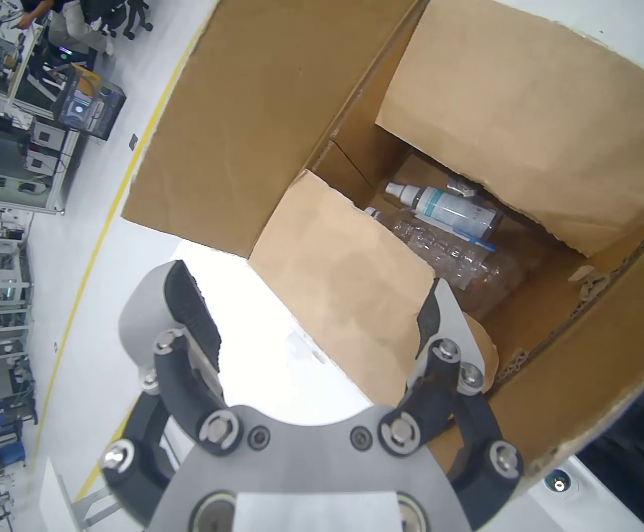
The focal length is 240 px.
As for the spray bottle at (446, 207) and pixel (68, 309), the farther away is pixel (68, 309).
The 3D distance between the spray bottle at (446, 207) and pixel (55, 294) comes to 155.9 inches.
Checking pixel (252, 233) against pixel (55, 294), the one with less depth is pixel (252, 233).
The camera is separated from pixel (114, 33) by 80.6 inches.
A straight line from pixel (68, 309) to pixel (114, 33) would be 111.2 inches long.
